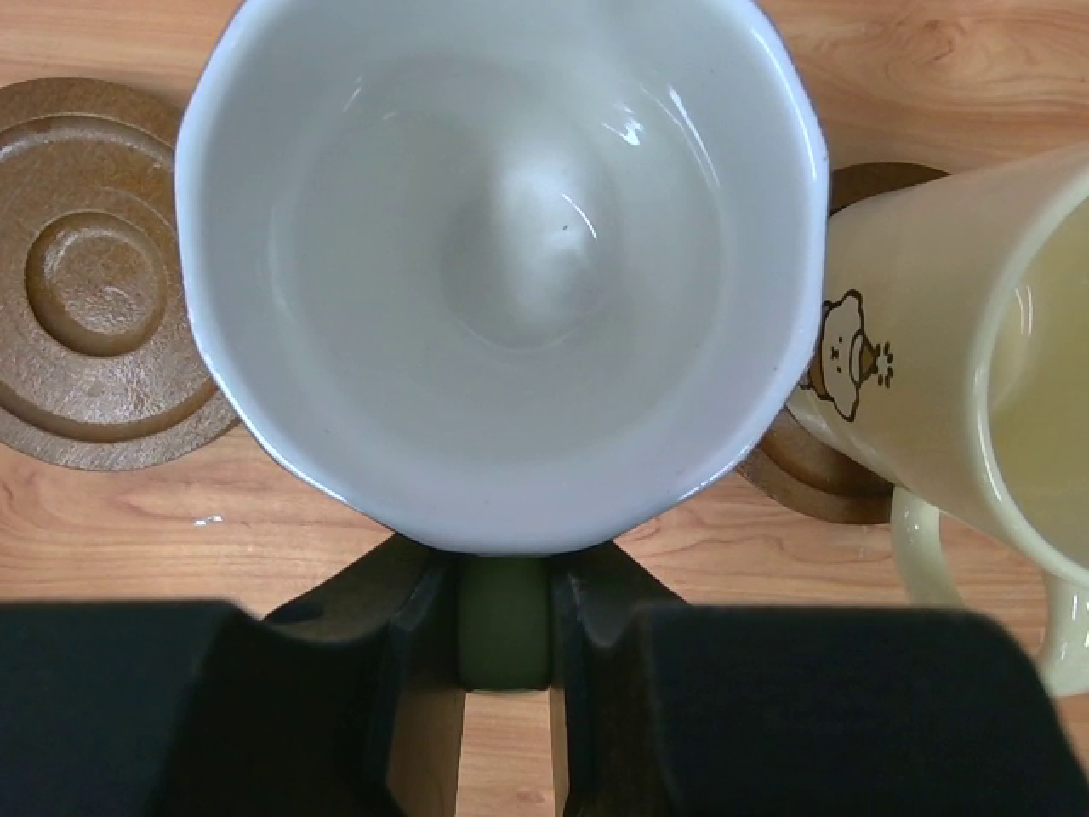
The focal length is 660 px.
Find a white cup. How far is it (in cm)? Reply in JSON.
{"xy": [504, 239], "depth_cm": 11.6}
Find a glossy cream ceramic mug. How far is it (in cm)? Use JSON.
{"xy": [946, 382], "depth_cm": 11.1}
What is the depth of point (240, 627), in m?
0.04
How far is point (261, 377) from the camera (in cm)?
8.7
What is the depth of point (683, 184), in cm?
10.2
